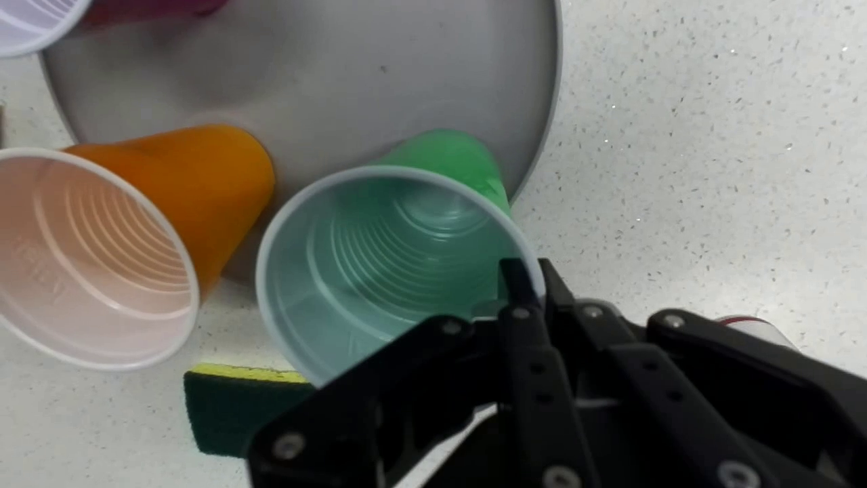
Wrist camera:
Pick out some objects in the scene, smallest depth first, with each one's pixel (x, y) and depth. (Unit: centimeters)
1. orange plastic cup: [110, 254], 22.6 cm
2. gray round tray: [329, 86], 26.3 cm

